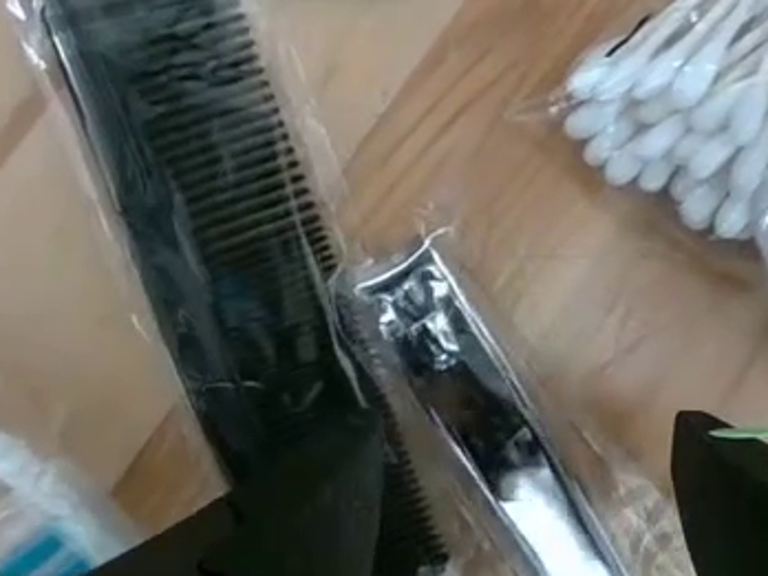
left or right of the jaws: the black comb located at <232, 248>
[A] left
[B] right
A

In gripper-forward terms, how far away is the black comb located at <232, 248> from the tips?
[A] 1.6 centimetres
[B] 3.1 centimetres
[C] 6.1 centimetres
A

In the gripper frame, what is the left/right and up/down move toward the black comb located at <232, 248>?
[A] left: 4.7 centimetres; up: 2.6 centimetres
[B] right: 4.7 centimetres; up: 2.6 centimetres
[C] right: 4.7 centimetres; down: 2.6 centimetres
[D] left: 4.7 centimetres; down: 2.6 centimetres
A

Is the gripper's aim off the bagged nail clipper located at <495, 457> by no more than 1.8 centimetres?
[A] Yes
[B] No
A

